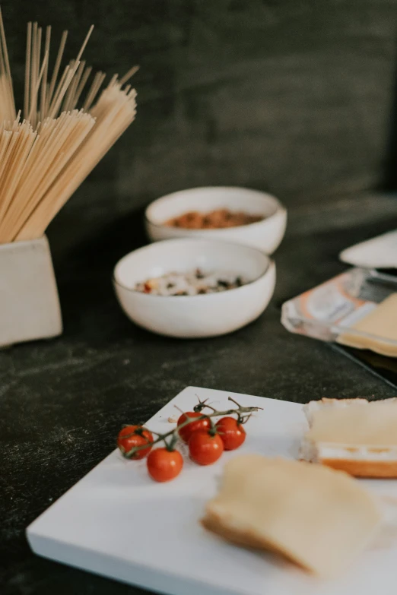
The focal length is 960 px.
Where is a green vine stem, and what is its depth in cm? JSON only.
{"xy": [197, 409], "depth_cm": 67.1}
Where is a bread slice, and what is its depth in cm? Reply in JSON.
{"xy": [294, 512], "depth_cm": 55.0}
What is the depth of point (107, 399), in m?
0.76
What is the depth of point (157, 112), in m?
1.03
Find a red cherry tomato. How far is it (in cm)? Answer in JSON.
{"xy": [134, 440], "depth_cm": 64.0}
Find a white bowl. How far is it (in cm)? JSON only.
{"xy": [195, 306], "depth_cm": 79.9}
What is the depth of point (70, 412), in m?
0.74
